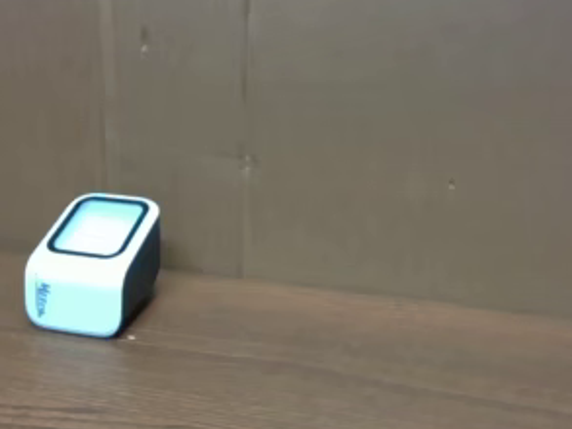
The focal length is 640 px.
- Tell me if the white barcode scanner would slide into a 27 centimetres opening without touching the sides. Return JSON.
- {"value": true}
